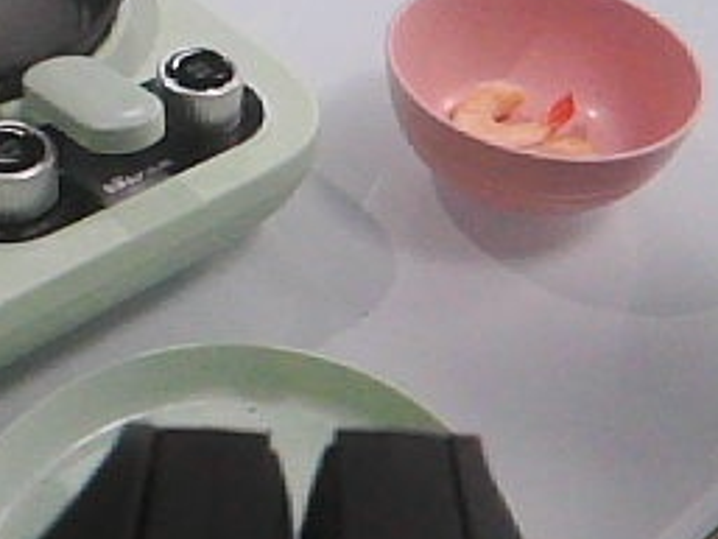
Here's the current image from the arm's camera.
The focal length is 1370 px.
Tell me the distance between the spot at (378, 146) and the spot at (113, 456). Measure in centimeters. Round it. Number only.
52
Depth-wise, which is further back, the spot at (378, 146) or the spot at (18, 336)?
spot at (378, 146)
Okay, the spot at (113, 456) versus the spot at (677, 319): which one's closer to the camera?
spot at (113, 456)
